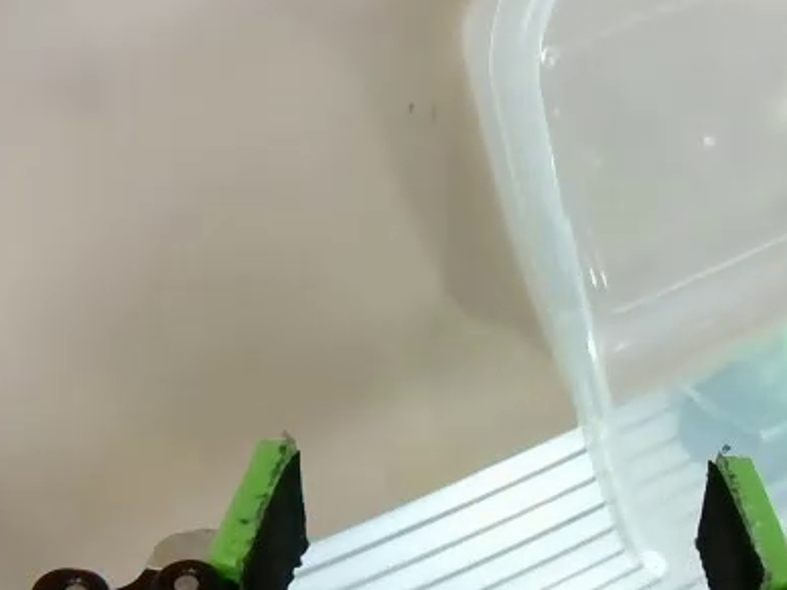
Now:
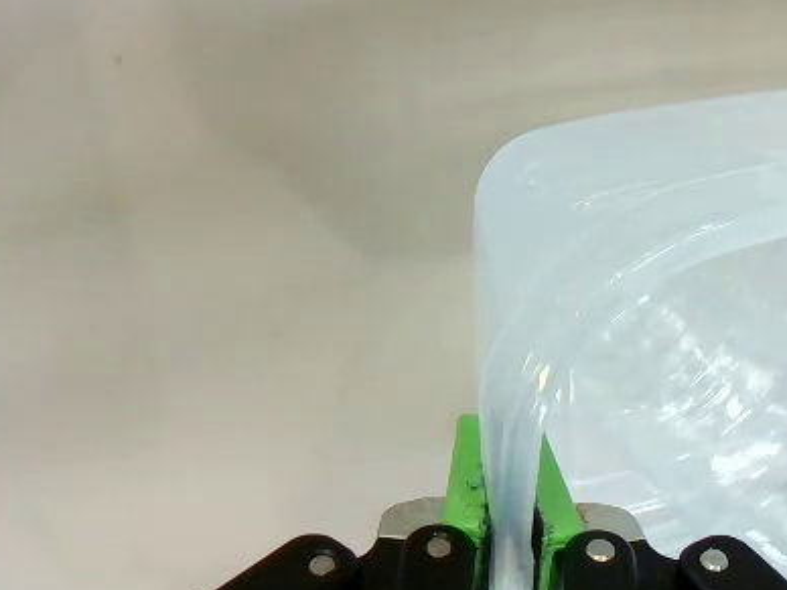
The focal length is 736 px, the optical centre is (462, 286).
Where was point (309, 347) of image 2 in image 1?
out of view
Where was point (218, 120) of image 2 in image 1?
out of view
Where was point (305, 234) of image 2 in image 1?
out of view
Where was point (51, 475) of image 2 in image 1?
out of view
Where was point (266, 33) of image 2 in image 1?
out of view
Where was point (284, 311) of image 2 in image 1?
out of view
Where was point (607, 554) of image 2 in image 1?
on the gripper
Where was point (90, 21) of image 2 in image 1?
out of view
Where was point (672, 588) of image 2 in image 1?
on the gripper
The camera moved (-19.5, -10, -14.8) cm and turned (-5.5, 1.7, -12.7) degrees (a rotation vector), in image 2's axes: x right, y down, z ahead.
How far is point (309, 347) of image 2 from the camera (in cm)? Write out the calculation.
Match in image 1: out of view, so can't triangulate
Depth by eye ≈ 32.5 cm
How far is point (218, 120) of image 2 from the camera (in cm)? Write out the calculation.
Match in image 1: out of view, so can't triangulate
Depth by eye ≈ 26.6 cm
